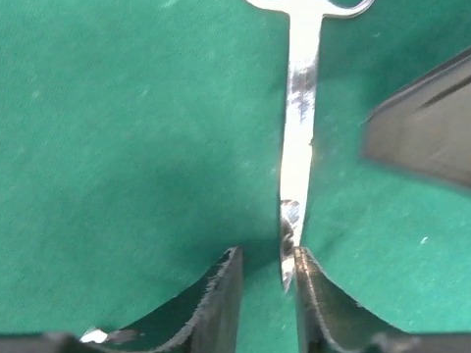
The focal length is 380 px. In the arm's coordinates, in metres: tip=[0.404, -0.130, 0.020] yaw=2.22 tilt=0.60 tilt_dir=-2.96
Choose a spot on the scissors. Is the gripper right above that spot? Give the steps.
Scissors: at (306, 4)
Spot straight below the gripper: (266, 248)
Error right in the picture ≈ 0.014 m
Error up in the picture ≈ 0.089 m
Picture right, in the arm's axes = (cos(yaw), sin(yaw)) = (cos(2.22), sin(2.22)) = (-0.605, 0.797)
Picture up, in the arm's axes = (-sin(yaw), cos(yaw)) = (-0.797, -0.605)
Move = error right · picture right + error up · picture up = 0.014 · (-0.605, 0.797) + 0.089 · (-0.797, -0.605) = (-0.079, -0.043) m
Goal = tip + move = (0.404, -0.130) + (-0.079, -0.043) = (0.325, -0.173) m
Distance to move = √((-0.079)² + (-0.043)²) = 0.090 m
Lined up (within 0.02 m)? 0.090 ≥ 0.02, so no
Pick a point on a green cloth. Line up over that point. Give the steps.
Green cloth: at (128, 77)
Spot straight below the gripper: (266, 248)
Error right in the picture ≈ -0.043 m
Error up in the picture ≈ 0.065 m
Picture right, in the arm's axes = (cos(yaw), sin(yaw)) = (cos(2.22), sin(2.22)) = (-0.605, 0.797)
Picture up, in the arm's axes = (-sin(yaw), cos(yaw)) = (-0.797, -0.605)
Move = error right · picture right + error up · picture up = -0.043 · (-0.605, 0.797) + 0.065 · (-0.797, -0.605) = (-0.026, -0.074) m
Goal = tip + move = (0.404, -0.130) + (-0.026, -0.074) = (0.378, -0.204) m
Distance to move = √((-0.026)² + (-0.074)²) = 0.078 m
Already lined up (within 0.02 m)? 0.078 ≥ 0.02, so no
